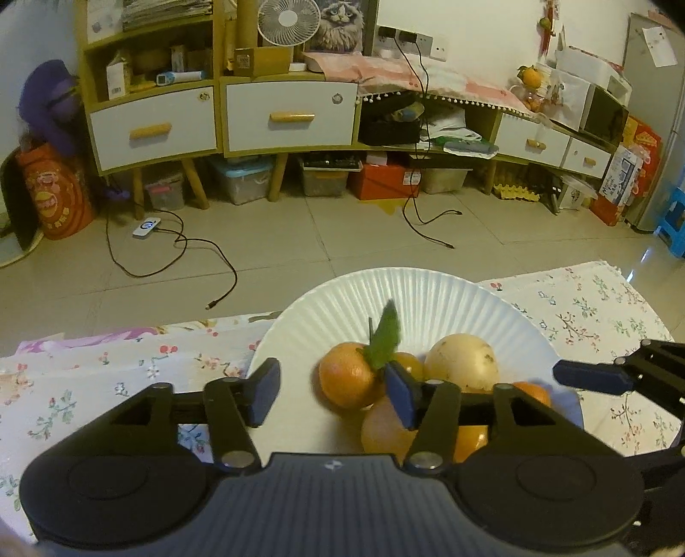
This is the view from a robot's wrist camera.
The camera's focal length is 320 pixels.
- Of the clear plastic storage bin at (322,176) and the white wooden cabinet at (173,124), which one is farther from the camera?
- the clear plastic storage bin
